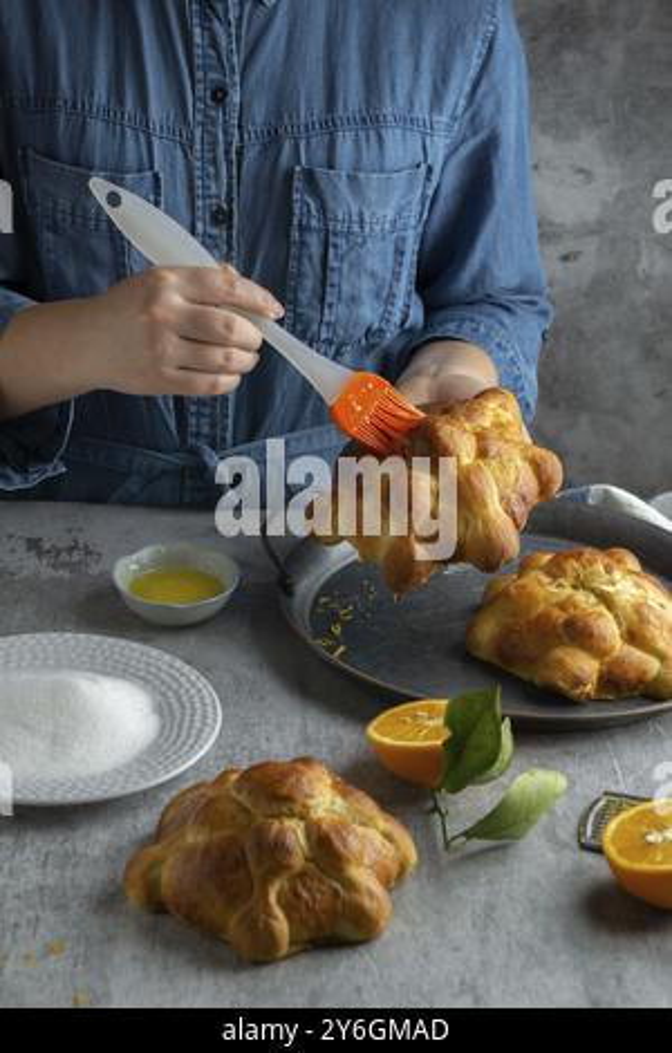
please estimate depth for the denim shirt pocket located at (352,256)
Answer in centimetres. 145.9 centimetres
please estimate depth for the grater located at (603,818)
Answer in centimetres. 110.6 centimetres
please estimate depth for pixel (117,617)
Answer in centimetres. 130.4 centimetres
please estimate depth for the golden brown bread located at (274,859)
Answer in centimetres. 102.0 centimetres
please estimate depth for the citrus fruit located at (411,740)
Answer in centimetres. 112.4 centimetres
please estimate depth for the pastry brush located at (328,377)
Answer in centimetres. 122.0 centimetres
